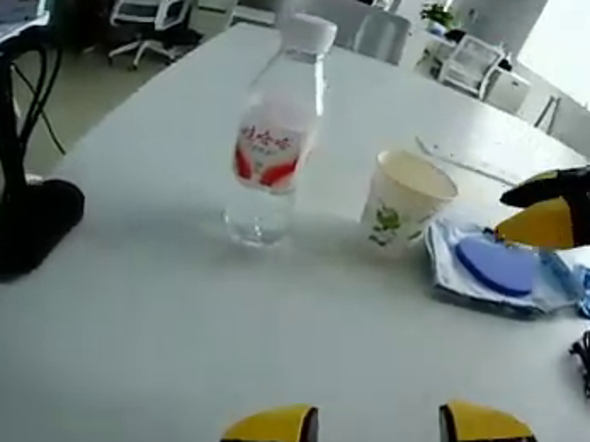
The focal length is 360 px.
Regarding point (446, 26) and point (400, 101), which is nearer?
point (400, 101)

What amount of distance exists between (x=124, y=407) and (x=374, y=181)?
245 mm

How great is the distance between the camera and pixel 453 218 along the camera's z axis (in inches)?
15.75

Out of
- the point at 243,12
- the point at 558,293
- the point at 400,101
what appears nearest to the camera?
the point at 558,293

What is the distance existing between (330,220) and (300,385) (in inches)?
6.74

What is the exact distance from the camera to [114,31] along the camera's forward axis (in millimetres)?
2446

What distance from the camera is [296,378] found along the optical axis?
210 mm

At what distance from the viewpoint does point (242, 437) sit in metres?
0.085

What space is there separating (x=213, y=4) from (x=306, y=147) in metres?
4.972

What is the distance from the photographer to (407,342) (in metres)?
0.247

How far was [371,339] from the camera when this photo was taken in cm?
24.5

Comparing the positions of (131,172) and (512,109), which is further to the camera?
(512,109)

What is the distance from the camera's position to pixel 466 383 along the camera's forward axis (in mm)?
226

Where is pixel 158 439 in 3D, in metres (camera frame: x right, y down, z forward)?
(-0.082, 0.114, 0.161)

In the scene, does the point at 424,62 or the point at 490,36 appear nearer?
the point at 424,62

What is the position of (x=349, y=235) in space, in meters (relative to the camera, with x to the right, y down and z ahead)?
(0.050, 0.013, 0.328)

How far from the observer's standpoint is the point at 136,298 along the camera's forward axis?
228 millimetres

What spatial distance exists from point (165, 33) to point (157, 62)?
0.899 feet

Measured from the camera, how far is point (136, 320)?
215mm

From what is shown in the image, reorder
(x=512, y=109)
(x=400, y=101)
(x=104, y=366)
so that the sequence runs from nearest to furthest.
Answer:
(x=104, y=366) → (x=400, y=101) → (x=512, y=109)

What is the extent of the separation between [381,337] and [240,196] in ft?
0.475

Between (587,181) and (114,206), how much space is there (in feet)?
1.210

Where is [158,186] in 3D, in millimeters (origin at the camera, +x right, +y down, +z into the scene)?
(-129, -34, 320)
